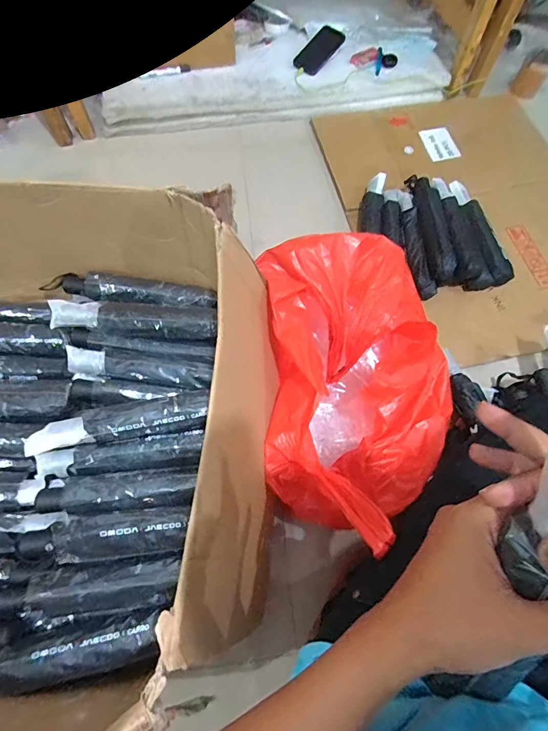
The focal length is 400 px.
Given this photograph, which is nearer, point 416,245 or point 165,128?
point 416,245

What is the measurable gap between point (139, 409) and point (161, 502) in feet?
0.439

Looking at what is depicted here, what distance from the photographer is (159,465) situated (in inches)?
22.45

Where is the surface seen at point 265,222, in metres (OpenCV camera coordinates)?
(-0.022, -0.348, 0.962)

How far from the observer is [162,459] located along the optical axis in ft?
1.864

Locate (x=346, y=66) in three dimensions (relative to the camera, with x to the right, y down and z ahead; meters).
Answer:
(0.204, -0.840, 1.113)

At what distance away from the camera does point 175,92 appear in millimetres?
1023

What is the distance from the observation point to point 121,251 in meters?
0.659

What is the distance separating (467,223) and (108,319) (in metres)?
0.800

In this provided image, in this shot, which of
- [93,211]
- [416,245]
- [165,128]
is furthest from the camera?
[165,128]

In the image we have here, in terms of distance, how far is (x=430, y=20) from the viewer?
117.4 cm

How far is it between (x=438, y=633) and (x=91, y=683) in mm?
455

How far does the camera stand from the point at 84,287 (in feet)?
2.284

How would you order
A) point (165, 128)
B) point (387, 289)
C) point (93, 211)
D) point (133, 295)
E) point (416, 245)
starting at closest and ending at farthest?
point (93, 211)
point (387, 289)
point (133, 295)
point (416, 245)
point (165, 128)

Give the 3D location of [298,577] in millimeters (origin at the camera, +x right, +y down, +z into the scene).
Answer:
(42, 361, 674)

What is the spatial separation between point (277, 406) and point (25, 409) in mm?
395

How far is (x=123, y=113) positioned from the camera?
3.443 ft

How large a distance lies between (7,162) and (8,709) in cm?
117.7

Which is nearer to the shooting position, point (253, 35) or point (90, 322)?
point (90, 322)

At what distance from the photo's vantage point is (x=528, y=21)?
1036 millimetres

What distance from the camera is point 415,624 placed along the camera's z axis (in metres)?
0.241

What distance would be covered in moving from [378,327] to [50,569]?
0.579m

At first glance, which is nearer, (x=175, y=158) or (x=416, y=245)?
(x=416, y=245)
